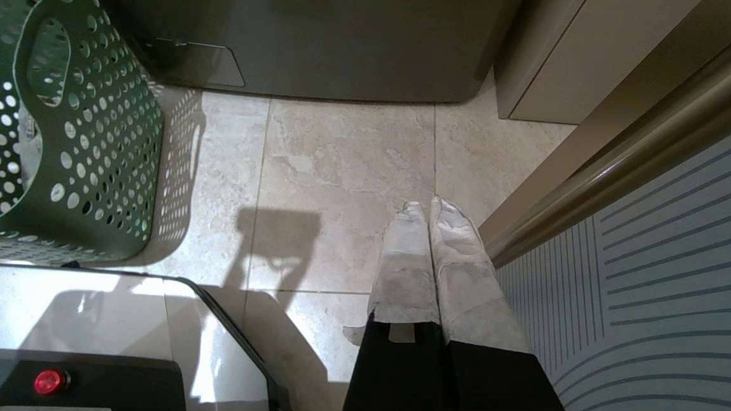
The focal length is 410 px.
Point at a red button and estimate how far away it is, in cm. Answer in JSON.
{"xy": [51, 380], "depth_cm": 42.4}
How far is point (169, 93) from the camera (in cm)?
81.1
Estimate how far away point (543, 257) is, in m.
0.411
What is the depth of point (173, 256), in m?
0.728
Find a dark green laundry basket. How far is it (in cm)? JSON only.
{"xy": [68, 211], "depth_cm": 49.0}
